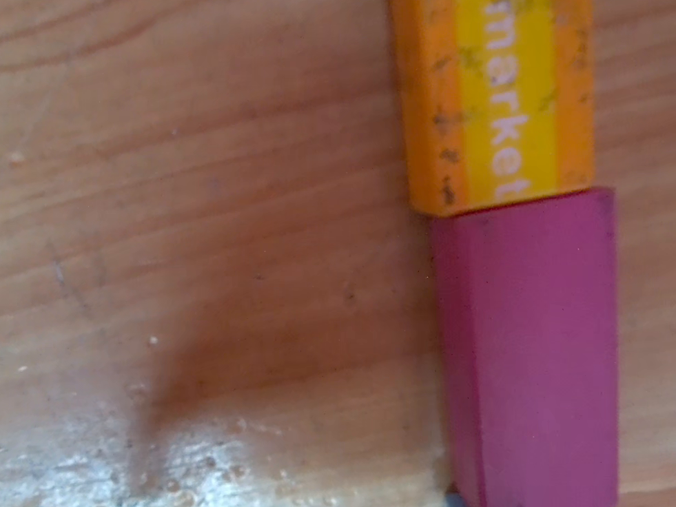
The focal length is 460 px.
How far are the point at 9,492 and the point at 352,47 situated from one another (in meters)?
0.117

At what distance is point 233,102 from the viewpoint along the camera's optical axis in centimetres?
9.1

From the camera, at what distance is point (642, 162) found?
10.6 centimetres

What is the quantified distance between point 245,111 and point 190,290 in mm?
35

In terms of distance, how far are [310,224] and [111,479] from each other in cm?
7.0

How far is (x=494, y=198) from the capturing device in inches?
3.49

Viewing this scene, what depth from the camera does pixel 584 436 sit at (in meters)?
0.097

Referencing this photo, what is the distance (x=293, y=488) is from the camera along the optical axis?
4.08 inches

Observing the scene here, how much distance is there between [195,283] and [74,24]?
5.1 cm

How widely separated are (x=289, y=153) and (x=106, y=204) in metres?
0.038

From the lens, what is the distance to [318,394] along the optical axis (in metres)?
0.102

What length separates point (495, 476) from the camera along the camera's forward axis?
0.315ft

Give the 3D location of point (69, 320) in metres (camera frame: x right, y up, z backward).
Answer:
(-0.057, -0.013, -0.091)

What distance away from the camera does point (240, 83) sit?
0.299 ft

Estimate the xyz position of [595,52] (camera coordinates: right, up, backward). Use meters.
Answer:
(0.048, 0.036, -0.101)

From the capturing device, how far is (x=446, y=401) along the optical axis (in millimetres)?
107

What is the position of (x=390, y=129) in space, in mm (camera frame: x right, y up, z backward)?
(9, 23, -97)

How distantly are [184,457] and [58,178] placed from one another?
0.204 feet
